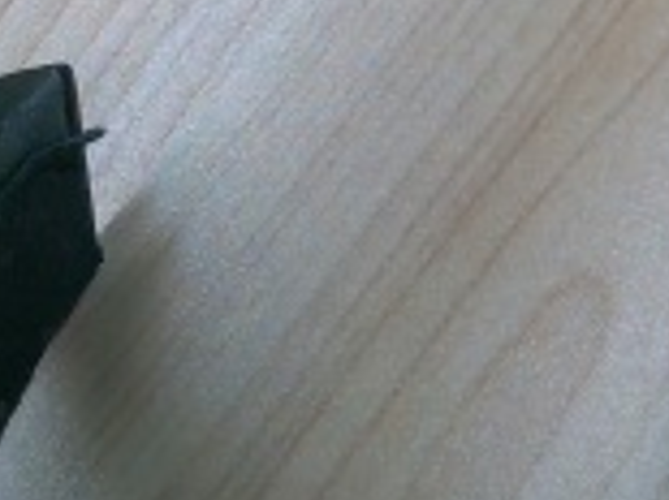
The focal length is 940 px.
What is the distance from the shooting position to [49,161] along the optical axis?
8.6 centimetres

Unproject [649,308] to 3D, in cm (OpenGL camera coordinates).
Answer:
(3.4, -0.6, -9.9)

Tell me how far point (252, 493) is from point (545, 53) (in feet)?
0.193

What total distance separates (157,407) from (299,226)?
0.078ft

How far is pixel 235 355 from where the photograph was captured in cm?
10.0

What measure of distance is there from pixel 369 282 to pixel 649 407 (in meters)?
0.032

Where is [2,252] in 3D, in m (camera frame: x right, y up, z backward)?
(-0.027, 0.000, -0.079)

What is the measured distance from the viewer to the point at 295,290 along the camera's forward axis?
10.2cm

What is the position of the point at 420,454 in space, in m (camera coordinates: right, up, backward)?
(0.009, -0.020, -0.096)

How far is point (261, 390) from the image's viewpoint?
9.9 cm

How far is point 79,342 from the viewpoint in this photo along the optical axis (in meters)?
0.102

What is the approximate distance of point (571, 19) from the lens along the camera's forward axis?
110 mm

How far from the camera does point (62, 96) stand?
9.0cm

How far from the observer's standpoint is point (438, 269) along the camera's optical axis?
10.1cm

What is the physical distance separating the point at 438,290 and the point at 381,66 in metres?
0.028

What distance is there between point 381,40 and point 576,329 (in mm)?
40

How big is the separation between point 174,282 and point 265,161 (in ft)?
0.055

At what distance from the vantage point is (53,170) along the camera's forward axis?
8.7 cm
